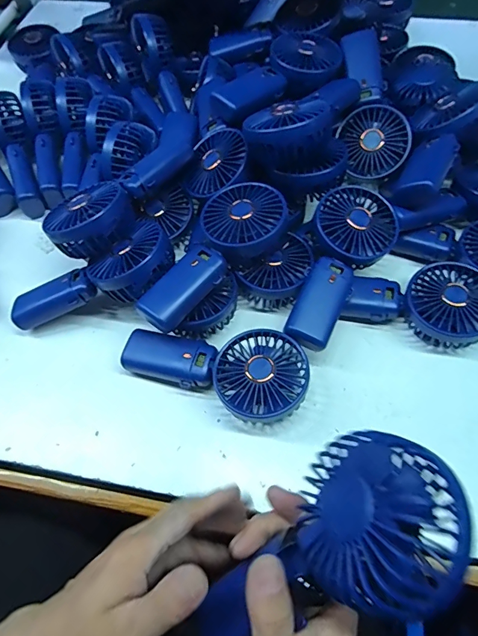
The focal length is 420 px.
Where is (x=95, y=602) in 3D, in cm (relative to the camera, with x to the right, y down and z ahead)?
(-8.3, 16.5, 24.5)

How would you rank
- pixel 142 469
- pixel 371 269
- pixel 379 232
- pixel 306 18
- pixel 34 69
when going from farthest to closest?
pixel 34 69 → pixel 306 18 → pixel 371 269 → pixel 379 232 → pixel 142 469

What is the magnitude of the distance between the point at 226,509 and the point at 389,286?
27.2cm

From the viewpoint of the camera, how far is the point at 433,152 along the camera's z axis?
1.495 ft

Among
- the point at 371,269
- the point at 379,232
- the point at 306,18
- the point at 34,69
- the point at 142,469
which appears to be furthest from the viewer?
the point at 34,69

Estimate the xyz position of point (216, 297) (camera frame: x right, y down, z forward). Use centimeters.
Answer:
(-2.4, -2.1, 44.2)

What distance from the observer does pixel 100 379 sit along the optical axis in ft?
1.432

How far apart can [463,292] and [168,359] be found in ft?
0.964

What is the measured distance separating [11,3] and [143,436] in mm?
991

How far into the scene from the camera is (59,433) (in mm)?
409

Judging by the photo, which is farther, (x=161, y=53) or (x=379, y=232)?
(x=161, y=53)

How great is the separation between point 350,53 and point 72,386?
515 mm

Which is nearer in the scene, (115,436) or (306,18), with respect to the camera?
(115,436)

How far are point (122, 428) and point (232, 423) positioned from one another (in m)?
0.107

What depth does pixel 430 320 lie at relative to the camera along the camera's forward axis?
42.5 centimetres

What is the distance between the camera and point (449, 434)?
397 millimetres

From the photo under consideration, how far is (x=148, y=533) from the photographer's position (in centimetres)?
27.1

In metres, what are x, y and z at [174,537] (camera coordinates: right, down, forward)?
(-0.042, 0.143, 0.276)

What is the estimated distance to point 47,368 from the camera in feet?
1.474

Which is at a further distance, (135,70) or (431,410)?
(135,70)

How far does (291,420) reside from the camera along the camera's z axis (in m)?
0.401

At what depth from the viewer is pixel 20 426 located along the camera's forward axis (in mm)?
415

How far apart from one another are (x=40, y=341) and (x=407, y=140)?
1.575 feet
